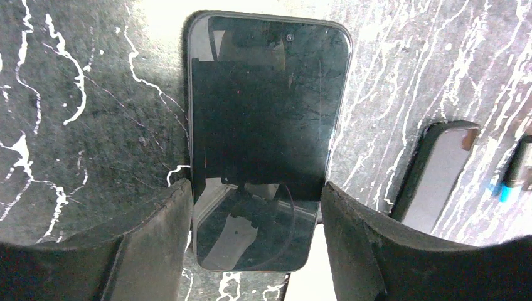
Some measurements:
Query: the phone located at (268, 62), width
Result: around 7.5cm
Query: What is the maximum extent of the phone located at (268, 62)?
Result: around 14.6cm
